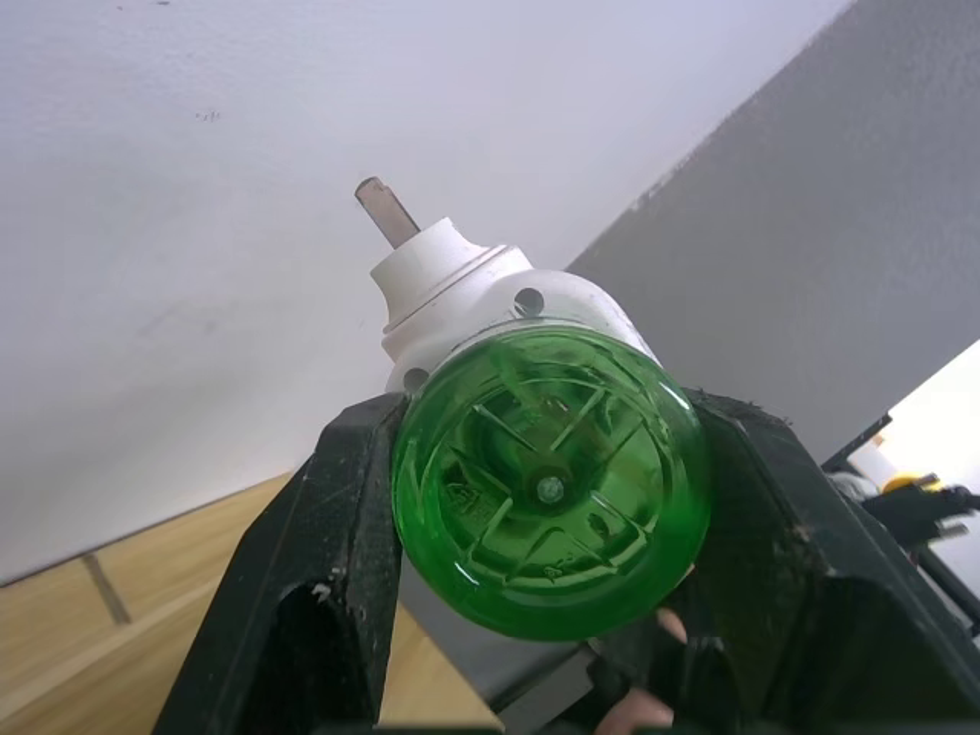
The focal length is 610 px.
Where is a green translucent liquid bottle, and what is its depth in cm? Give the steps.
Location: (548, 470)
Endpoints: (394, 483), (708, 483)
Apparent size = 708 − 394 = 314 px
True size ≈ 4.2 cm
Distance = focal length × true size / apparent size = 610 × 4.2 / 314 = 8.2 cm
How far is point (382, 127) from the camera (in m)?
0.247
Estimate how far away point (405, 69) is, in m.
0.232
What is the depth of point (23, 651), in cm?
29.5
